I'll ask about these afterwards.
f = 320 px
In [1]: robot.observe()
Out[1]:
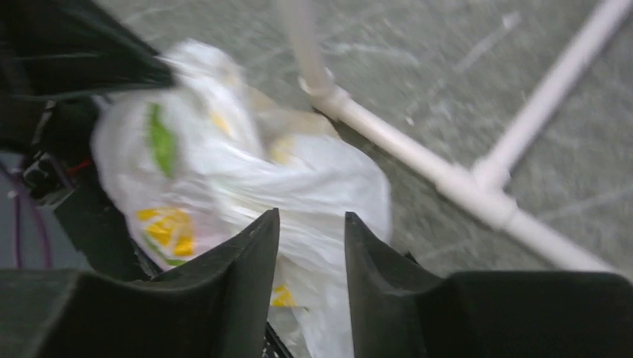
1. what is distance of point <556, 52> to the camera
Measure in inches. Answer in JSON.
{"answer_in": 13.6}
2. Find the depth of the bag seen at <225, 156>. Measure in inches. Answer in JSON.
{"answer_in": 7.0}
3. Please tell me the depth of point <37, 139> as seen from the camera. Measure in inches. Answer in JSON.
{"answer_in": 12.8}
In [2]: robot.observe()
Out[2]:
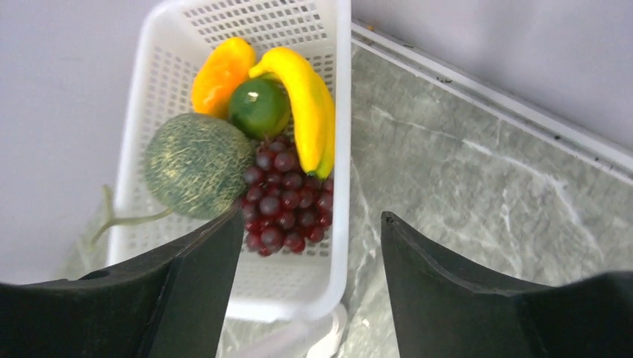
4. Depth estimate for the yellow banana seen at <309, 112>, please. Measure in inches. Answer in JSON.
{"answer_in": 13.1}
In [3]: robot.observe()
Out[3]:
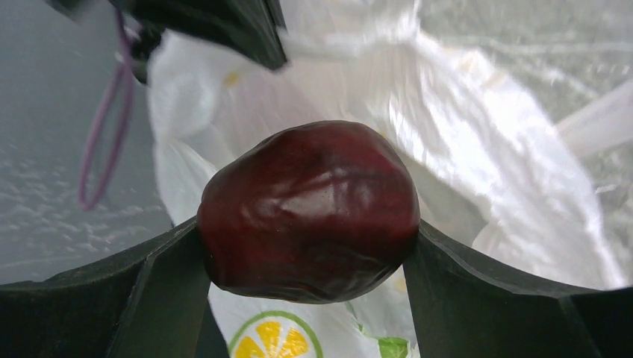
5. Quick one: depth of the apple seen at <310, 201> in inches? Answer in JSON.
{"answer_in": 4.0}
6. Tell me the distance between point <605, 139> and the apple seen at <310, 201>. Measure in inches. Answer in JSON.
{"answer_in": 12.5}
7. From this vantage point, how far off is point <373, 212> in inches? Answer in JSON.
{"answer_in": 4.2}
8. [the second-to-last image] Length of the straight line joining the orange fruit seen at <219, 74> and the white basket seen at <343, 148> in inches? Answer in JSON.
{"answer_in": 8.4}
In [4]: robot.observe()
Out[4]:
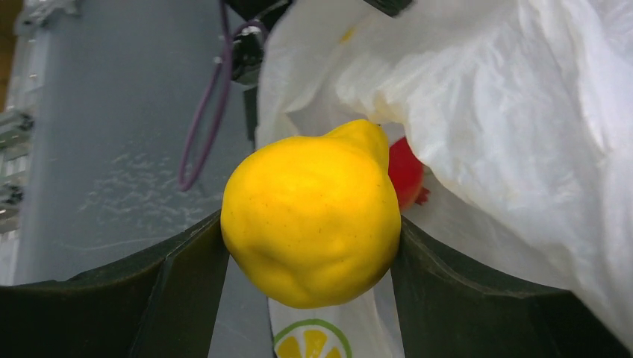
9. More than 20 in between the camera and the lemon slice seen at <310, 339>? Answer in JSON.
{"answer": false}
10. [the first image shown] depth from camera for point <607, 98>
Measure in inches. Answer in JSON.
{"answer_in": 13.0}
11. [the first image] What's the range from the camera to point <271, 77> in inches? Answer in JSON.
{"answer_in": 15.5}
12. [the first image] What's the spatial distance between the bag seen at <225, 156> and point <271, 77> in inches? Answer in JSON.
{"answer_in": 9.6}
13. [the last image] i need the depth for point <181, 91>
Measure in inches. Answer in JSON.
{"answer_in": 16.6}
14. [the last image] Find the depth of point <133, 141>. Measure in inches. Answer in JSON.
{"answer_in": 16.8}
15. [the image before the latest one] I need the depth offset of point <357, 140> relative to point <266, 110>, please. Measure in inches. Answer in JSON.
{"answer_in": -4.9}
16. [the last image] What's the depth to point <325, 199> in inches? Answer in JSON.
{"answer_in": 4.1}
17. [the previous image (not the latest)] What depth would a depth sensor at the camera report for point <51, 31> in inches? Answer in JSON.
{"answer_in": 15.3}
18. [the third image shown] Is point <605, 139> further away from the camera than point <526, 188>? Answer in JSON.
{"answer": true}
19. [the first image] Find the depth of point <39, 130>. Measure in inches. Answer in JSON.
{"answer_in": 12.7}
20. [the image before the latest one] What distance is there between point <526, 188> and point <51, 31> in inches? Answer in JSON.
{"answer_in": 20.5}
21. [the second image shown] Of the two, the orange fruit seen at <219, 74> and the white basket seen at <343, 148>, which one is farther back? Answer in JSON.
{"answer": "orange fruit"}
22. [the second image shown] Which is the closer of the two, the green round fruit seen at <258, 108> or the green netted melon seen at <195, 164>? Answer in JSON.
{"answer": "green netted melon"}
